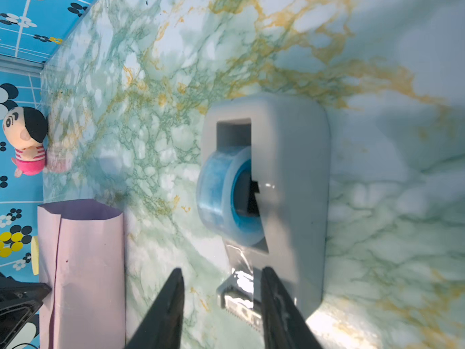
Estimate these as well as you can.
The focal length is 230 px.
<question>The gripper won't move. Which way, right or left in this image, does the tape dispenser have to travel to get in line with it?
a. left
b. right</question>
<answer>a. left</answer>
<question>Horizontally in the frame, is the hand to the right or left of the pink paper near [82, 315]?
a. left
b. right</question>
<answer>b. right</answer>
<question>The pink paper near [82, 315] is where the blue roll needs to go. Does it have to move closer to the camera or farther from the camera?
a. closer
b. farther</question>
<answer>b. farther</answer>
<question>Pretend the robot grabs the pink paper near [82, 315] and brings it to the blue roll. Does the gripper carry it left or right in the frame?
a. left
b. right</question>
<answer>b. right</answer>
